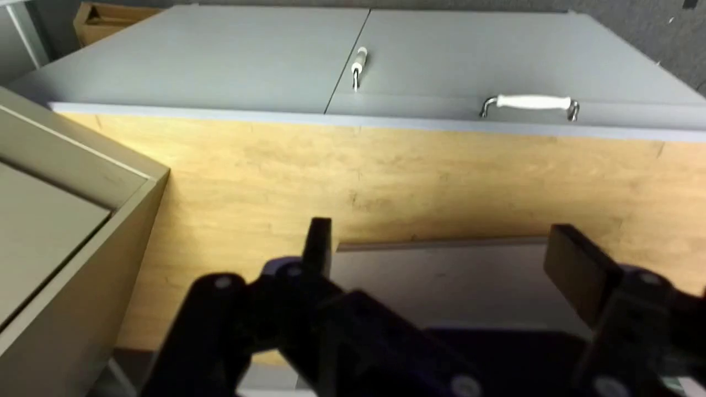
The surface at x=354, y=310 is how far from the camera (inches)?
Approx. 3.6 in
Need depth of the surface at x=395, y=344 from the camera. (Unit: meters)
Approx. 0.080 m
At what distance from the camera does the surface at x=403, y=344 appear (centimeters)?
Approx. 8.0 cm
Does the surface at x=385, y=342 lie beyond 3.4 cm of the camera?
Yes
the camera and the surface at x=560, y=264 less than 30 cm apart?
Yes
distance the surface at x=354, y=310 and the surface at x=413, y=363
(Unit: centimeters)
Approx. 2.2 cm
